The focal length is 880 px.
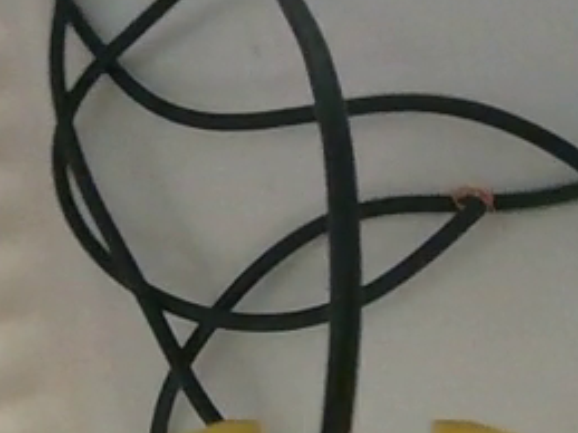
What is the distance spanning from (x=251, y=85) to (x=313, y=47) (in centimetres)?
1.6

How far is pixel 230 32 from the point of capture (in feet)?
0.547

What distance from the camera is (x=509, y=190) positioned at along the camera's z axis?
0.485ft

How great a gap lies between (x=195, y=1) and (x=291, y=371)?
0.073m

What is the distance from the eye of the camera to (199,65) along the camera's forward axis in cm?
17.0

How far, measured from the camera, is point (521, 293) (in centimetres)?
14.8

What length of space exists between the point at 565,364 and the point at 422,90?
2.05 inches

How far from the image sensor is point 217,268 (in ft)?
0.557

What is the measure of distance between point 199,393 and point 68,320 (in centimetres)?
3.3

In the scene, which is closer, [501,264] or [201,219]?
[501,264]

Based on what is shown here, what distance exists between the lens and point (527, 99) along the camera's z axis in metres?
0.146

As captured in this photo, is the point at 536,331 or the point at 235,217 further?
the point at 235,217

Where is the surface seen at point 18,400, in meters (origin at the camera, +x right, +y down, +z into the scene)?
(-0.052, 0.035, 0.176)

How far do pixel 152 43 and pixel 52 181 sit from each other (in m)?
0.036

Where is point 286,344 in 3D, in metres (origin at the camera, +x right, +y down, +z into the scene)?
(0.000, 0.023, 0.165)

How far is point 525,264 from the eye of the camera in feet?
0.483

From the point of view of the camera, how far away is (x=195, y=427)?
17.2 centimetres

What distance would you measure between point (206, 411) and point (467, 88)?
7.7cm

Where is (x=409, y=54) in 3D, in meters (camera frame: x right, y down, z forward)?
(0.021, -0.029, 0.153)

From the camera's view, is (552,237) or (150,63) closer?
(552,237)

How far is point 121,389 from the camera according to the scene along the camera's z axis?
7.07 inches
